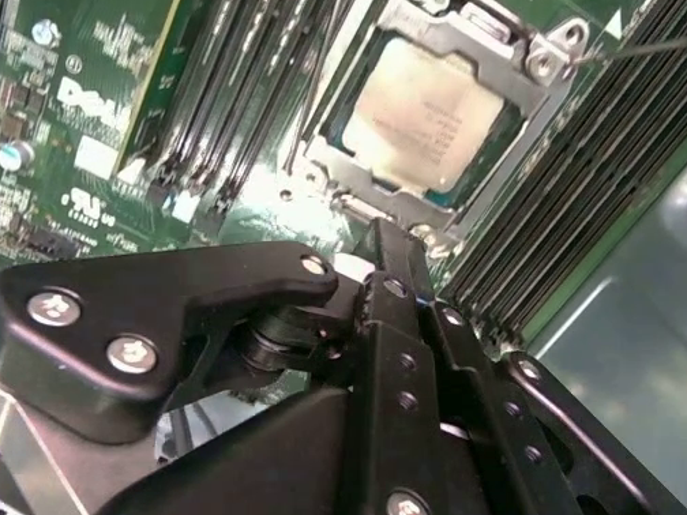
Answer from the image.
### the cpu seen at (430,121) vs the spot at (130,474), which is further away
The cpu seen at (430,121)

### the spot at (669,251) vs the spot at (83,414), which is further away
The spot at (669,251)

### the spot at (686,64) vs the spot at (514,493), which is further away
The spot at (686,64)

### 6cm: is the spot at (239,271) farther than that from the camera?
Yes

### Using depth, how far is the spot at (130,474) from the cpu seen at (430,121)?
14.6cm

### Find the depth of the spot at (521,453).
8.5cm

